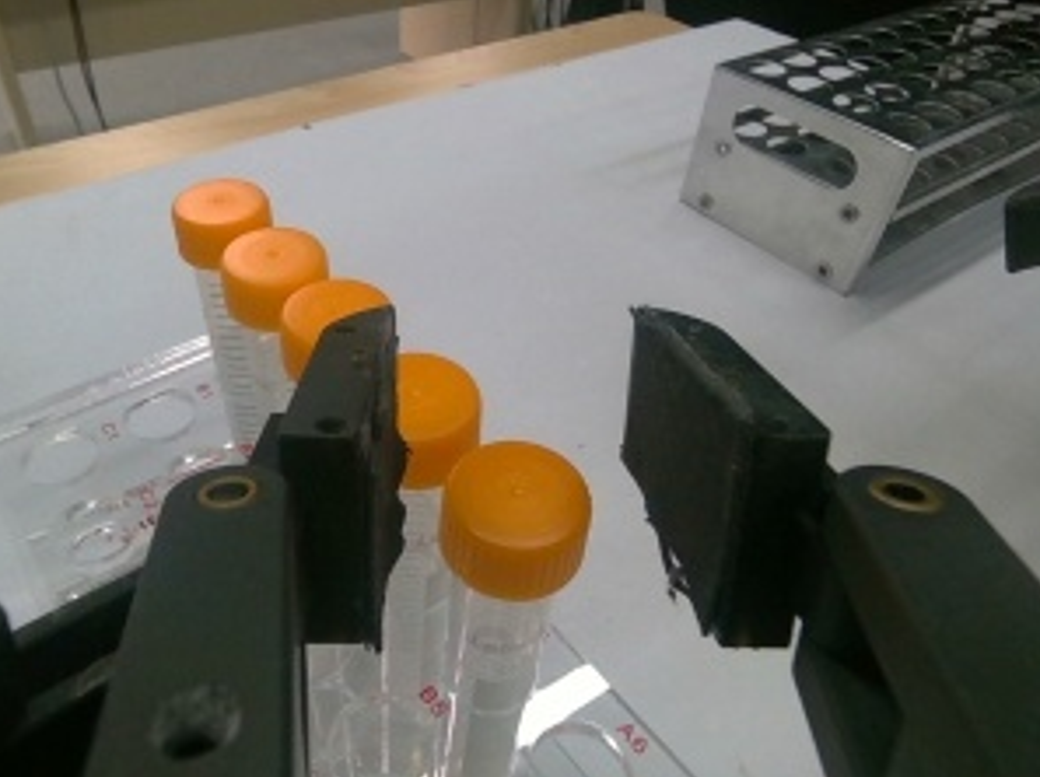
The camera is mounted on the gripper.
In a horizontally flipped copy of this image, which side of the orange cap at pixel x=516, y=505 would the orange-capped tube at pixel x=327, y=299 be on, left or right?
A. left
B. right
Answer: B
To move the orange-capped tube farther from the middle of the picture, which way would it have to go, left or right?
A. right
B. left
Answer: B
